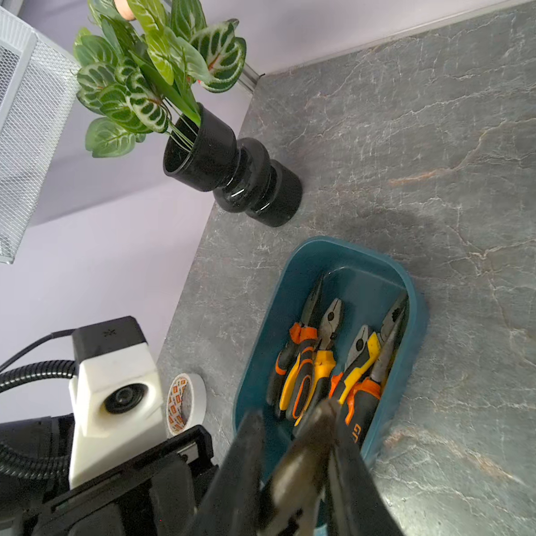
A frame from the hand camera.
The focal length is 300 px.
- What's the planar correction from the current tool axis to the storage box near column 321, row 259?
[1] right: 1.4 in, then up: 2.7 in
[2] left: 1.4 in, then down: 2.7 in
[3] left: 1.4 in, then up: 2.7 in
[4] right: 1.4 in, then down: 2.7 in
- 4
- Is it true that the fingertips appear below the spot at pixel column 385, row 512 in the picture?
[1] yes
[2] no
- 2
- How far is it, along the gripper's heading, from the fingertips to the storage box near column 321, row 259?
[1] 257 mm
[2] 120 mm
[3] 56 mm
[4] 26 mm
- 1
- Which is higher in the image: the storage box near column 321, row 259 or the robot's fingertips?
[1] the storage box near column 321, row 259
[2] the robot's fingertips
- 1
